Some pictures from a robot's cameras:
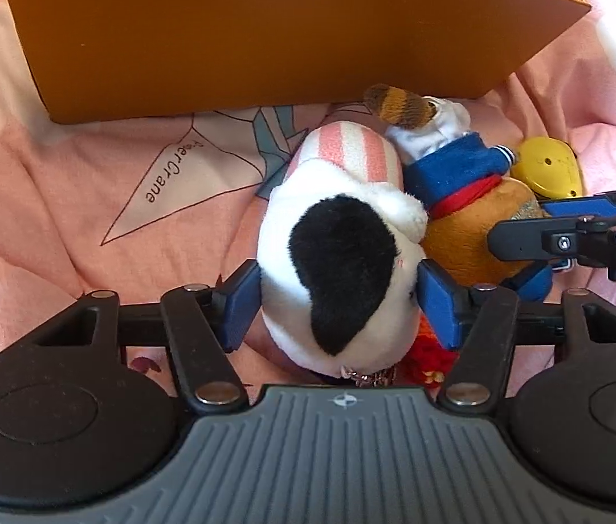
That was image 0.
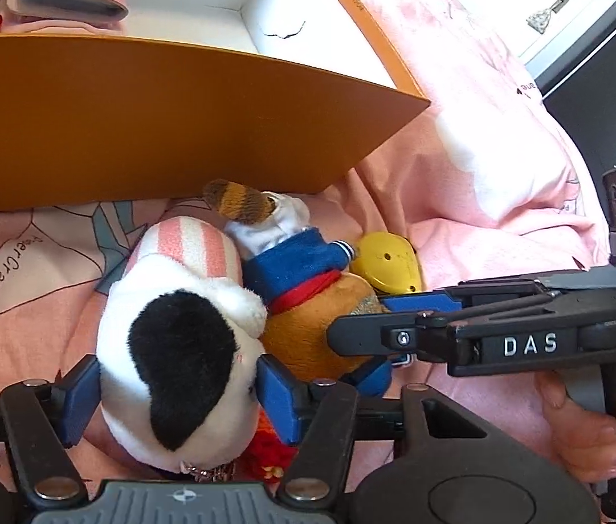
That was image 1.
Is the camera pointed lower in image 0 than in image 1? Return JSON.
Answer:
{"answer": "yes"}
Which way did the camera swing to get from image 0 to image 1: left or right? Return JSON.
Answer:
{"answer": "right"}
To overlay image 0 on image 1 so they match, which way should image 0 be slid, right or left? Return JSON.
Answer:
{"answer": "left"}
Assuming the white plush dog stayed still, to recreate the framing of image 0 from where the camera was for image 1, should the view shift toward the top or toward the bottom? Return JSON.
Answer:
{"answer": "toward the bottom"}
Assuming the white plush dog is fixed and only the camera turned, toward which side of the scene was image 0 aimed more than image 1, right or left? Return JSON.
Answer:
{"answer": "left"}
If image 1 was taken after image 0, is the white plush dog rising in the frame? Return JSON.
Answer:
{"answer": "no"}
